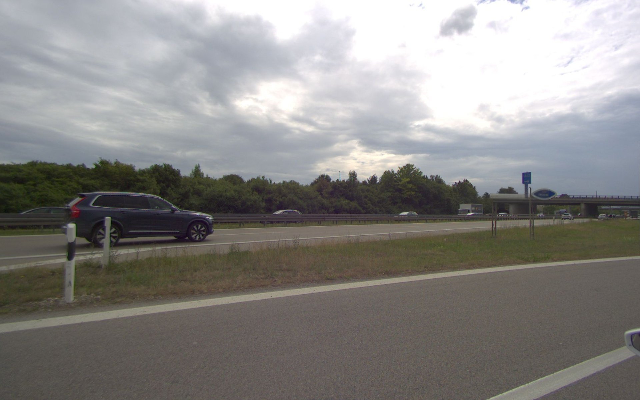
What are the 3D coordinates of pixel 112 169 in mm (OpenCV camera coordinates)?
(-23525, -3569, 36778)

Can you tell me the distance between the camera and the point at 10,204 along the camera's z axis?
360 inches

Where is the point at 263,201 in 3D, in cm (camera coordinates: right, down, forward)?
(-908, -21, 5093)

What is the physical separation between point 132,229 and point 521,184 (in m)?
18.1

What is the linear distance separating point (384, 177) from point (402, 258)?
6591cm

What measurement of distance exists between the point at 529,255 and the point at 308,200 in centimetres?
4505

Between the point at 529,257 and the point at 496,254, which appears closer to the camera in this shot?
the point at 529,257

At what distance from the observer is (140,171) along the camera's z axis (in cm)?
3898

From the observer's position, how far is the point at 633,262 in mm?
8755

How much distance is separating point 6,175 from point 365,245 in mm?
36454

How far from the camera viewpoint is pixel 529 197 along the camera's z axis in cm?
1701

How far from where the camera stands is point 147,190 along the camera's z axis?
35.3m

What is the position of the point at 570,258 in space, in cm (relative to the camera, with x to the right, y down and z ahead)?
(695, 150, 918)

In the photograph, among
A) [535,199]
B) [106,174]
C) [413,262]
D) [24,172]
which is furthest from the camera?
[106,174]

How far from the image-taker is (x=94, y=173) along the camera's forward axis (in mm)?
35597

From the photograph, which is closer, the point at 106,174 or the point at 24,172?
the point at 24,172

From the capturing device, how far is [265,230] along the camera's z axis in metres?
17.5

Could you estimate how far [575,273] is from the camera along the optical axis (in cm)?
730

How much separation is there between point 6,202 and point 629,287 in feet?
48.5

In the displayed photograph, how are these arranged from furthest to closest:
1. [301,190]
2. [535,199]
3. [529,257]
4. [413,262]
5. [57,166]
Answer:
1. [301,190]
2. [57,166]
3. [535,199]
4. [529,257]
5. [413,262]

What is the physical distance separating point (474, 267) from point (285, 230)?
11934 millimetres

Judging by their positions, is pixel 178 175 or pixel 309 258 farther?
pixel 178 175

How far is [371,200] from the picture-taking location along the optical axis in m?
64.4
